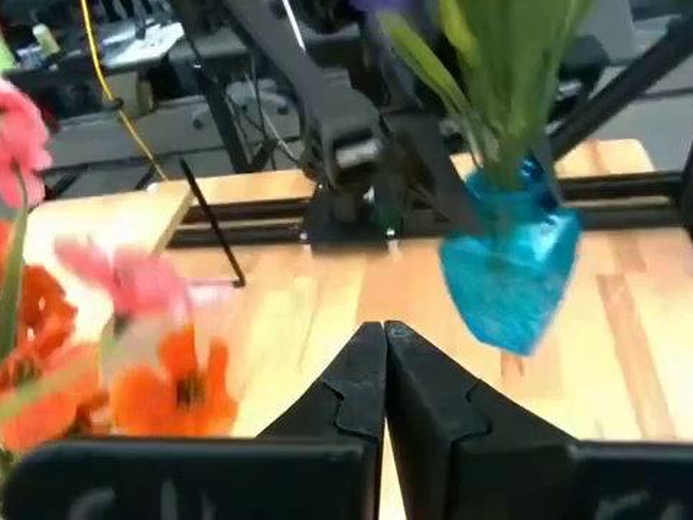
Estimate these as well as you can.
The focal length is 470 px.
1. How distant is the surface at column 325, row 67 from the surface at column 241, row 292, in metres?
0.270 metres.
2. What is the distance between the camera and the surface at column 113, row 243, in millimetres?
413 millimetres.
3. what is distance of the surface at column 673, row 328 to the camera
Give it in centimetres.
41.1 centimetres.
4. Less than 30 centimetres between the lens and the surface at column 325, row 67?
Nope.
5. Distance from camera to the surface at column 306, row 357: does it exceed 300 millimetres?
Yep.
